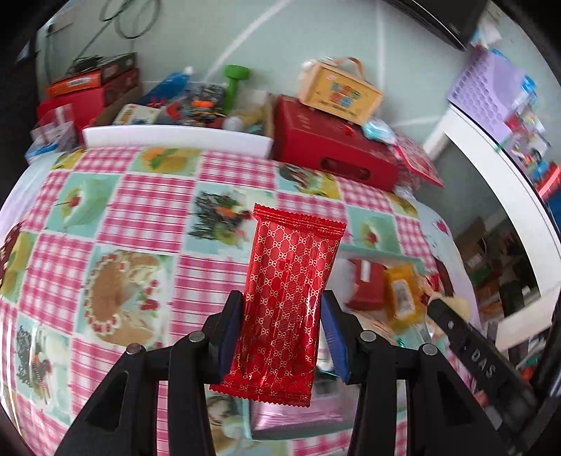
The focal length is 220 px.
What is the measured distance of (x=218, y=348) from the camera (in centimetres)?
6.8

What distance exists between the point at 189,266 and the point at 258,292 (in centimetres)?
15.6

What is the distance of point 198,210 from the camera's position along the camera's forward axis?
0.28m

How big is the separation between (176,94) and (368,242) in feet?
1.99

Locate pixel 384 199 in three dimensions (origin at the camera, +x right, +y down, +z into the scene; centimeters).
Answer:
(22.2, -8.8, 41.3)

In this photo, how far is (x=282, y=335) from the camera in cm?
10.2

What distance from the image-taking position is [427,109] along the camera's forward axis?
1.792 ft

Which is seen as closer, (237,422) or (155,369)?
(155,369)

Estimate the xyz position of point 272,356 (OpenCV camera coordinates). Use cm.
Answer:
(-0.4, 5.8, 9.7)

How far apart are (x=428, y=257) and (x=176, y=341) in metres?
0.46

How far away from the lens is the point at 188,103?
0.45 metres

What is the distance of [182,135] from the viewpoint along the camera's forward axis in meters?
0.33

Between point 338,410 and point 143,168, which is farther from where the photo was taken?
point 143,168

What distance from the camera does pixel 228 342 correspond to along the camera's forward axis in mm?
78

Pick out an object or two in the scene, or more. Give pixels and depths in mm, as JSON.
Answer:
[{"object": "pink packet", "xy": [302, 410], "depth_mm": 148}, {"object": "shiny red snack packet", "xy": [286, 302], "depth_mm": 109}, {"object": "yellow carry case", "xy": [338, 91], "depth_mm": 458}, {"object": "red box", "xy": [333, 154], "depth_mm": 455}, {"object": "white board", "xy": [175, 139], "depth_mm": 330}, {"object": "teal tray", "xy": [378, 255], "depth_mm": 304}]

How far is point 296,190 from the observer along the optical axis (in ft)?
1.14

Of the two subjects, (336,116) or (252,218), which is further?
(336,116)

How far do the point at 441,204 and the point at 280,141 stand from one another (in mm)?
1026
